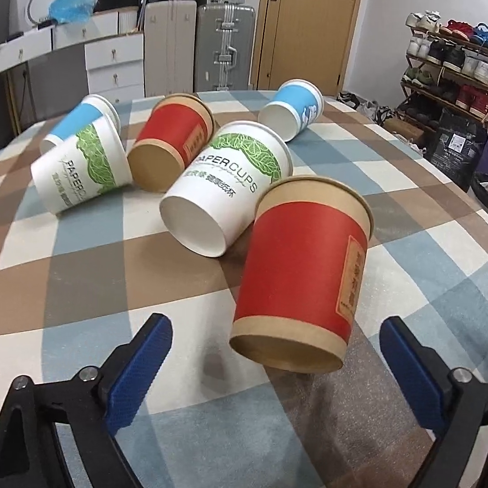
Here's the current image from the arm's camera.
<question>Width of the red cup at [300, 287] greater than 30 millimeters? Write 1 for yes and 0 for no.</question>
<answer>1</answer>
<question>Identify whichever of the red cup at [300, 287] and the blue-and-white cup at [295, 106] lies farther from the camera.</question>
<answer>Probably the blue-and-white cup.</answer>
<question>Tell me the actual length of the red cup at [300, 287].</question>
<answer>Probably 105 millimeters.</answer>
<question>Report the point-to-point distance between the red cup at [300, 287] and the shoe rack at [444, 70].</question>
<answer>Close to 2052 millimeters.</answer>
